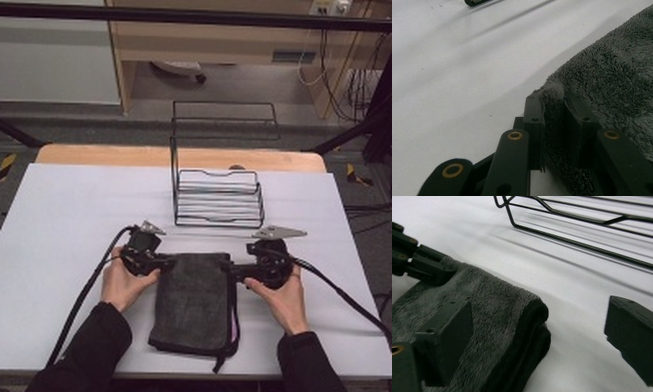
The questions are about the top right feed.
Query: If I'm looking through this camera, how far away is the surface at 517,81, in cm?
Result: 12.2 cm
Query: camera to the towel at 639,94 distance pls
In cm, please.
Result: 9.5 cm
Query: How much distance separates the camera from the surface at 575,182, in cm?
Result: 8.1 cm
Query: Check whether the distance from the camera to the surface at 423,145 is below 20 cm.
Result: Yep
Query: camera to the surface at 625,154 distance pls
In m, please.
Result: 0.054 m
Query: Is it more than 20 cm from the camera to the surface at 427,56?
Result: Nope
